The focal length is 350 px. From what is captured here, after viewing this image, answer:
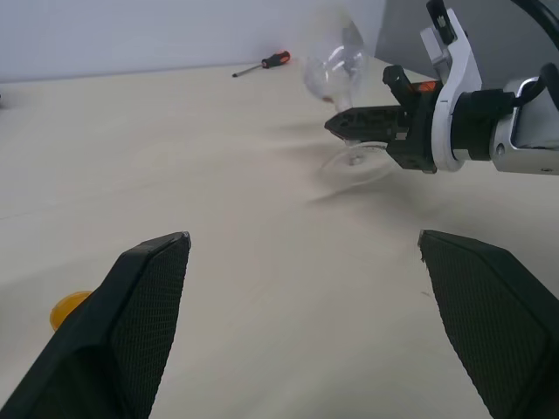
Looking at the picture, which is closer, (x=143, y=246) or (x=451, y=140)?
(x=143, y=246)

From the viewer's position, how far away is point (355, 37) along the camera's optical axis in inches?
12.76

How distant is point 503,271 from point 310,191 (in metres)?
0.289

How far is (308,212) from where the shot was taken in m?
0.329

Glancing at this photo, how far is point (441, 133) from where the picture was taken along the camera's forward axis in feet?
0.837

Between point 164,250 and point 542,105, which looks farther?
point 542,105

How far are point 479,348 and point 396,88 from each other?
0.820ft

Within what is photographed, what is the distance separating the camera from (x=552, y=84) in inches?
8.22

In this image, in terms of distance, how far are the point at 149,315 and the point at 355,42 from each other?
1.072 ft

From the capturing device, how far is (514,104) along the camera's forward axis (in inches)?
9.02

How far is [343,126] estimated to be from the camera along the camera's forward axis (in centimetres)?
33.8

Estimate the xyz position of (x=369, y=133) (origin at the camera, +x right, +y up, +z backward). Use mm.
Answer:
(83, 73, -316)

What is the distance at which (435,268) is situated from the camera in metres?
0.095

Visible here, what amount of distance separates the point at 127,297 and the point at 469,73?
0.930 ft

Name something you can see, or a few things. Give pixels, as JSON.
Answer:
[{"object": "glass", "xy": [336, 65]}]

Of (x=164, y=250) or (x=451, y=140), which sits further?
(x=451, y=140)

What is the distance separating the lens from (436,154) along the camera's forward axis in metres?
0.264

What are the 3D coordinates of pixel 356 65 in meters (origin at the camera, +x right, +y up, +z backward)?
(0.076, 0.143, -0.333)
